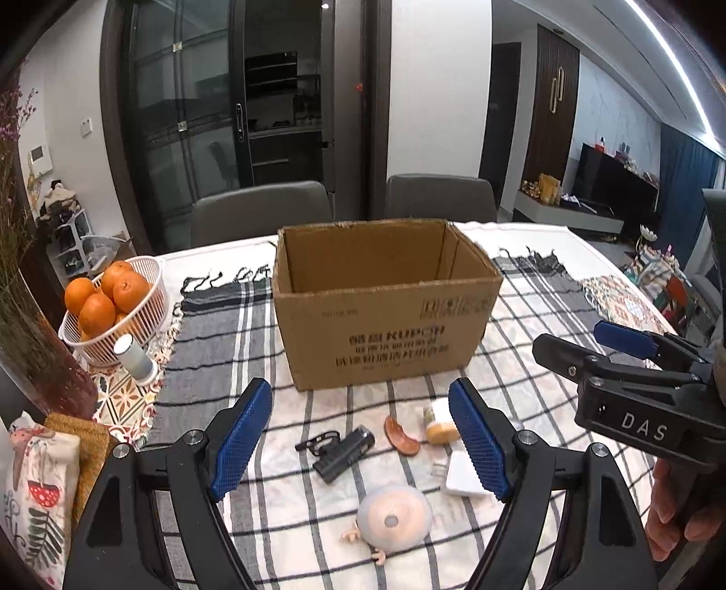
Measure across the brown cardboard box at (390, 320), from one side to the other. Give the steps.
Real size ≈ 20.2 cm
Edge pixels: (381, 221), (396, 378)
Size in pixels = sqrt((396 - 381)^2 + (378 - 221)^2) = 158 px
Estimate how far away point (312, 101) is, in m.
2.668
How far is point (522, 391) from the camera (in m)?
0.325
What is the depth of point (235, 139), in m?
1.157
